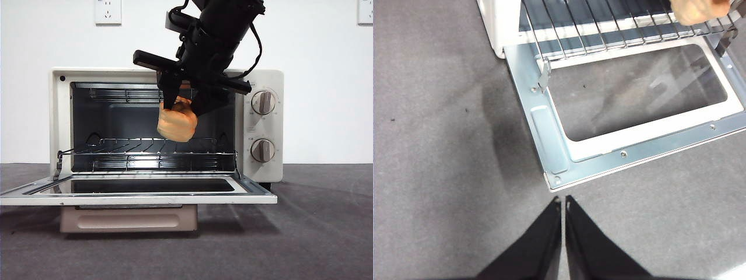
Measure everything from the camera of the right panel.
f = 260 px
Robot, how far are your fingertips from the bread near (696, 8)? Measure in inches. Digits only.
10.0
